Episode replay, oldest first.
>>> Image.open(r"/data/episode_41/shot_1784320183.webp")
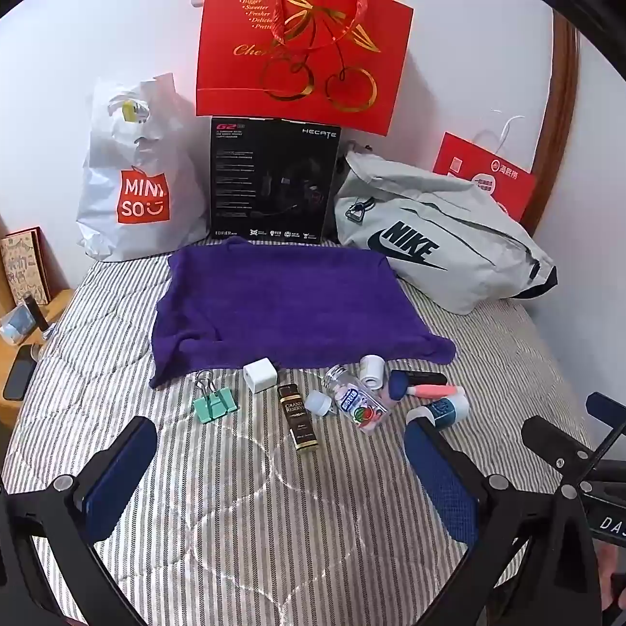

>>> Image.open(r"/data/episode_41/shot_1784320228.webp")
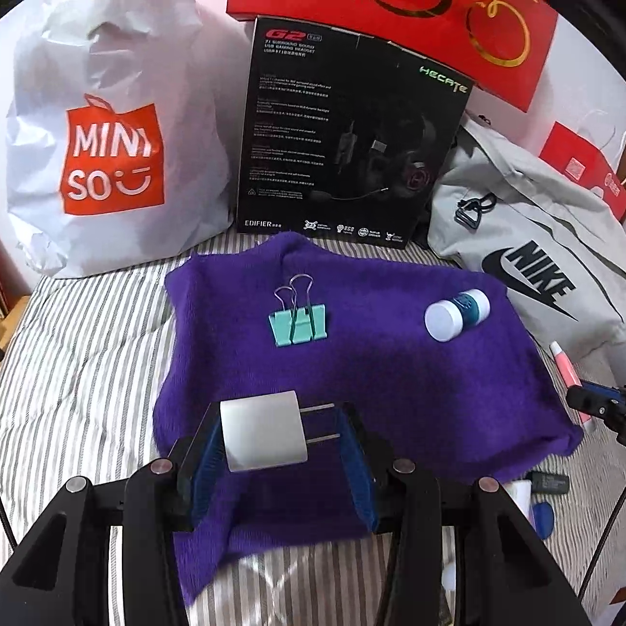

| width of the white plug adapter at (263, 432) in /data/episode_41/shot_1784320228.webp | 0.028 metres |
